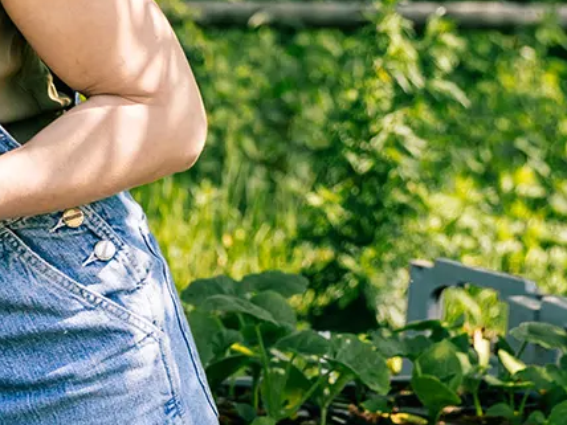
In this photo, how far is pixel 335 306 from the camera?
17.4 feet

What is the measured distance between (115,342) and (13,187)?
23 cm

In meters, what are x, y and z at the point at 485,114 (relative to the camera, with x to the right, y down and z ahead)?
(0.54, -0.27, 6.88)

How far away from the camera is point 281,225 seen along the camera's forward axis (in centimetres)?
623

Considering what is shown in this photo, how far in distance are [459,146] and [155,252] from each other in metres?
4.59

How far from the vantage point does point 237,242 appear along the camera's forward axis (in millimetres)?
5777

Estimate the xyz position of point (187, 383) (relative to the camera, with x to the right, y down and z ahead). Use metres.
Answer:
(-0.08, 0.14, 2.08)

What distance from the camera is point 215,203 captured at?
6.05 m

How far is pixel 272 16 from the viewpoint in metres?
7.34

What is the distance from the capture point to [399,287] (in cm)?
551

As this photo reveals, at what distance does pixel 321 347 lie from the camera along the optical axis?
3.20 meters

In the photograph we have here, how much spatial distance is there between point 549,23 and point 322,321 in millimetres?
2354

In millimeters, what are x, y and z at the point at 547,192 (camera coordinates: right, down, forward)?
(640, -52, 6279)

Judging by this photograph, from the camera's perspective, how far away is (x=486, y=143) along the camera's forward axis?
6665 millimetres

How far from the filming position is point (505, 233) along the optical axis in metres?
5.65
